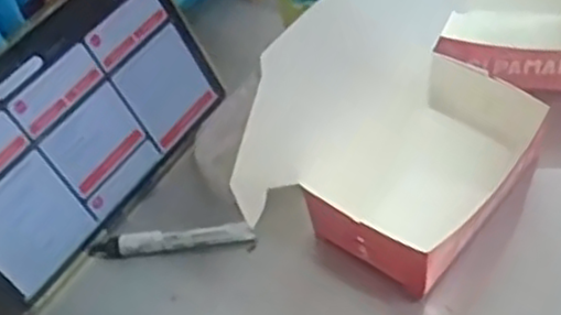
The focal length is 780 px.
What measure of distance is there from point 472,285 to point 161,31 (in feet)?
1.08

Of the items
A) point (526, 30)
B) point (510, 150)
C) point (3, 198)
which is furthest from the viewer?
point (526, 30)

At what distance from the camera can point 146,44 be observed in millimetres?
660

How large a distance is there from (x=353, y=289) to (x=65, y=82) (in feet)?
0.88

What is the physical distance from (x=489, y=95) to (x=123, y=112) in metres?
0.30

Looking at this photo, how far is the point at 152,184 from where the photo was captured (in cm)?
68.2

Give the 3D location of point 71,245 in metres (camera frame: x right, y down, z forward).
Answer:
(-0.158, 0.066, 0.632)

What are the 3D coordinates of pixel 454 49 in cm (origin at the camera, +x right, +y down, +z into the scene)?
(14.8, -9.2, 65.1)

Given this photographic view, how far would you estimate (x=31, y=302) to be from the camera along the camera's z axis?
61.6cm

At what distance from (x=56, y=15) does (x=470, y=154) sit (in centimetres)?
34.1

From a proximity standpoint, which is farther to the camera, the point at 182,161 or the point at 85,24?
the point at 182,161

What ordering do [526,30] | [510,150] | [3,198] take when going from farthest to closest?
[526,30] > [510,150] > [3,198]

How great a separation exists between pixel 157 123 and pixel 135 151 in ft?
0.10

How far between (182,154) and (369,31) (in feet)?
0.67

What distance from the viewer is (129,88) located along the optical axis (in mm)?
655

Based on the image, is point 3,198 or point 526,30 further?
point 526,30

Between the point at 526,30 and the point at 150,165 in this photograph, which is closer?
the point at 150,165

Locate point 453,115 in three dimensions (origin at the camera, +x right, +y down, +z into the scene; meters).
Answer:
(0.151, -0.037, 0.673)

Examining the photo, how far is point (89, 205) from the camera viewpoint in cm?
63.9

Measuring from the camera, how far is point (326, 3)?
537 mm

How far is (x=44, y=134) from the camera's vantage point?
606 mm

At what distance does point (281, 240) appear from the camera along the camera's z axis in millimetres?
628

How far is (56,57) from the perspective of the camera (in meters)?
0.60
